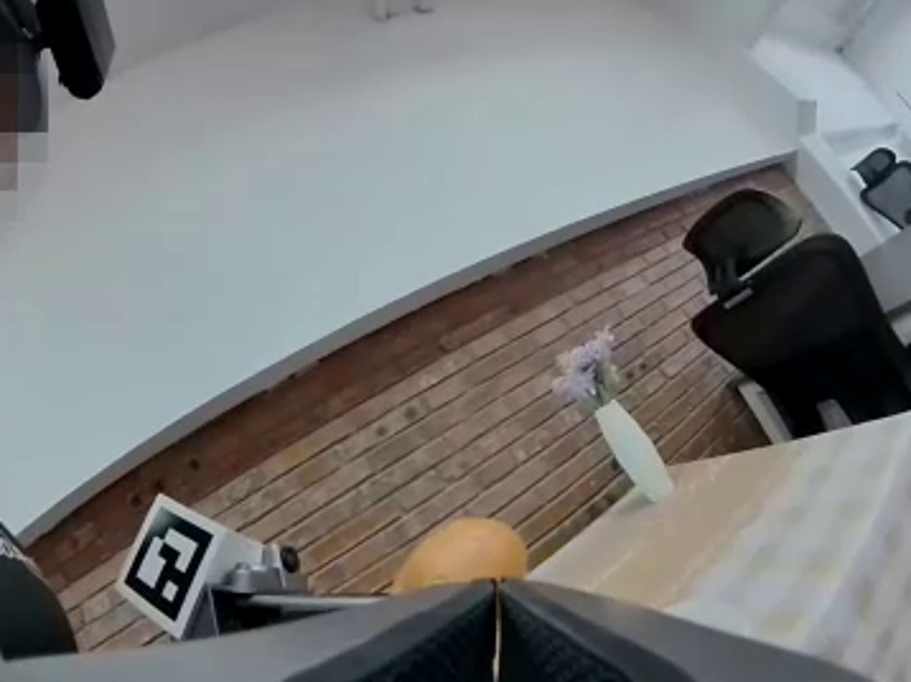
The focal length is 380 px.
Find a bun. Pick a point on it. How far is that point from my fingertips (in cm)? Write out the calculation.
Where the fingertips would meet: at (473, 571), depth ≈ 10.7 cm
Bun: at (456, 558), depth ≈ 19.2 cm
Forward = object depth - fingertip depth = 19.2 - 10.7 = 8.5 cm
Right of the fingertips ≈ -1.4 cm
Down from the fingertips ≈ 3.5 cm
Straight-line distance = √(forward² + right² + down²) = √(8.5² + (-1.4)² + 3.5²) = 9.3 cm
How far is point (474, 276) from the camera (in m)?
1.02
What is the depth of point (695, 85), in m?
1.61
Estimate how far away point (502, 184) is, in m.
1.08
